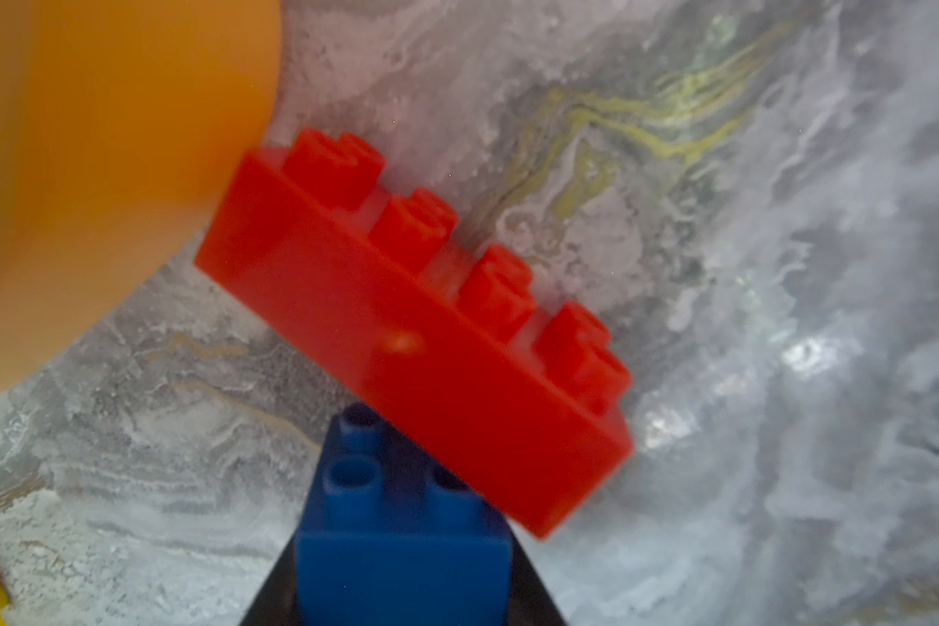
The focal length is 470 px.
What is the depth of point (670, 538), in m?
0.094
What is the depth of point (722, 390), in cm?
8.5
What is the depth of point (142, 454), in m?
0.124
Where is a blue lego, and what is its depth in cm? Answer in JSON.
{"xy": [404, 548], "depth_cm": 6.8}
